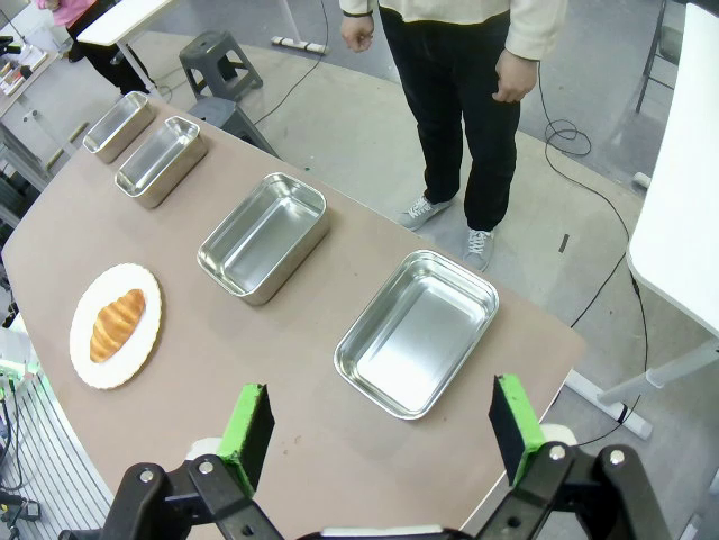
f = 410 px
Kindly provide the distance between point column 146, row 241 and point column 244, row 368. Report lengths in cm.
About 32.9 centimetres.
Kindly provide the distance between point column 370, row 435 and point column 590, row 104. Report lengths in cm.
About 204.8 centimetres.
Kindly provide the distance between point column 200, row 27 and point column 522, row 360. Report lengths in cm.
About 366.5 centimetres.
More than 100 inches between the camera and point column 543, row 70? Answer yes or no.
No.
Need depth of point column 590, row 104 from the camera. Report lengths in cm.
Roughly 173.0 centimetres from the viewpoint.
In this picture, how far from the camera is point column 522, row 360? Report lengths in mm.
Roughly 464 millimetres from the viewpoint.
